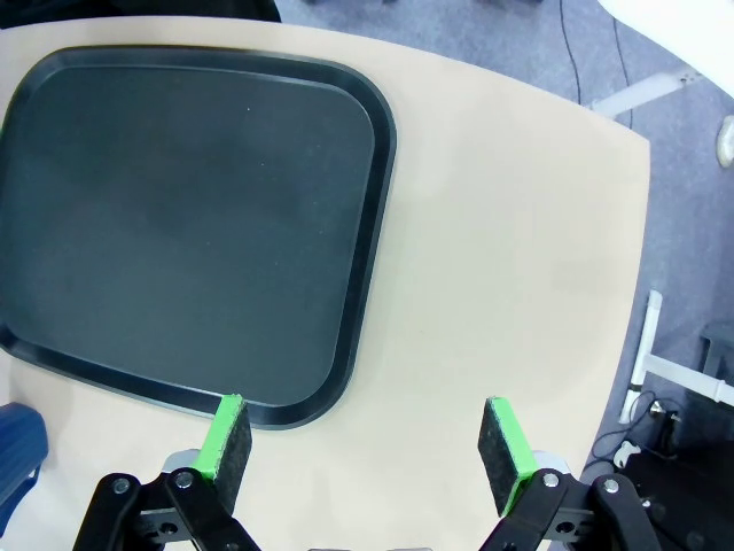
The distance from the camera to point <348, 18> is 109.5 centimetres.
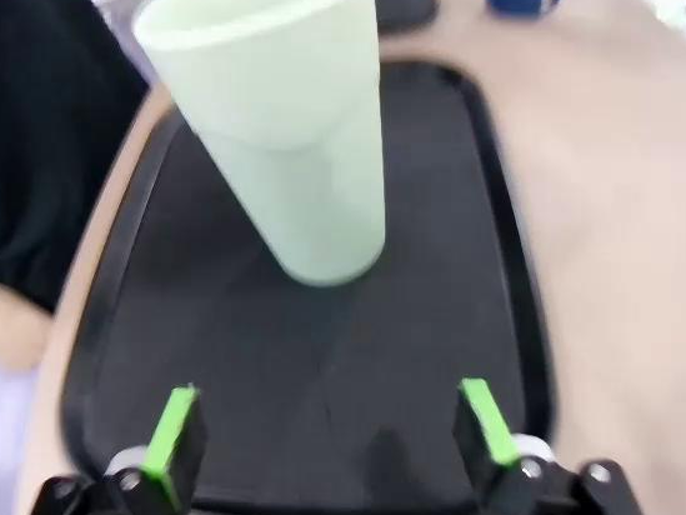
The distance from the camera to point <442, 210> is 26.1 centimetres.
